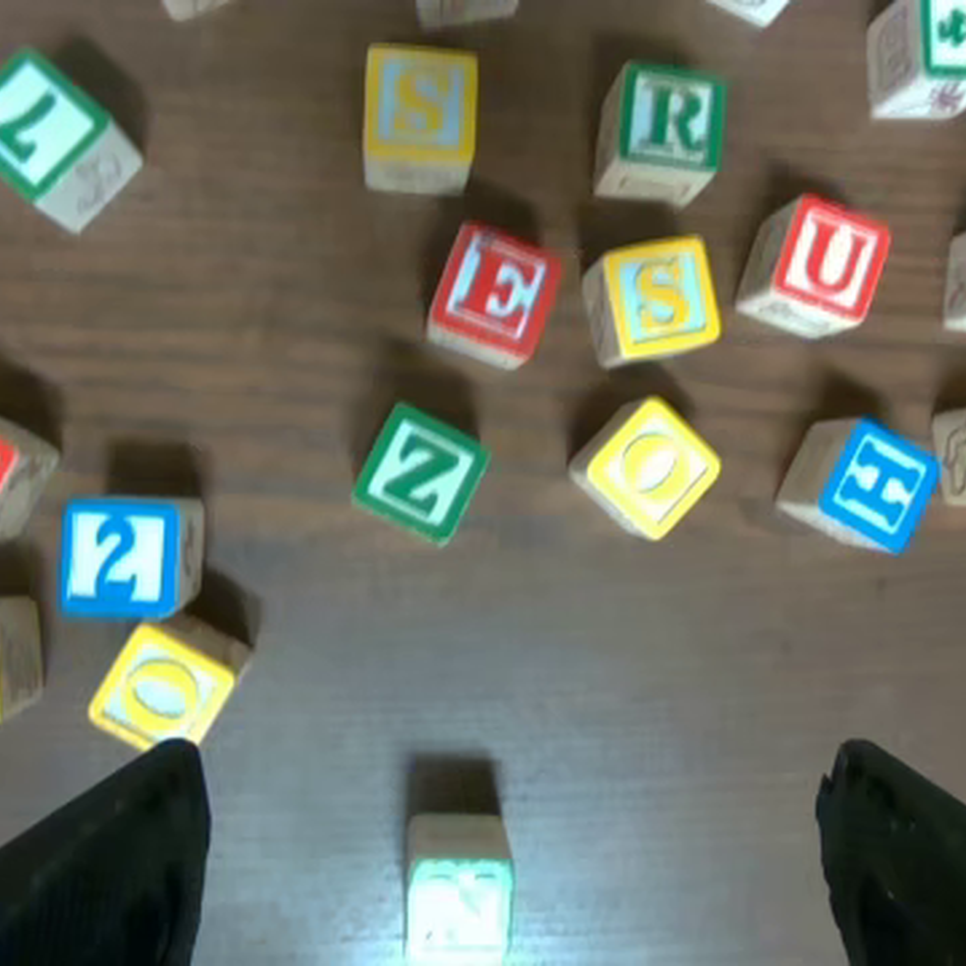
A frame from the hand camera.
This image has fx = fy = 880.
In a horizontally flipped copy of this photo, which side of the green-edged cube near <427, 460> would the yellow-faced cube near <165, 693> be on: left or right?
right

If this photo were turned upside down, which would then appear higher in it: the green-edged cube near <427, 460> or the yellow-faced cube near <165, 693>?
the yellow-faced cube

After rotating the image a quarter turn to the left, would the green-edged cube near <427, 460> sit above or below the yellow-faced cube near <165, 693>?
above

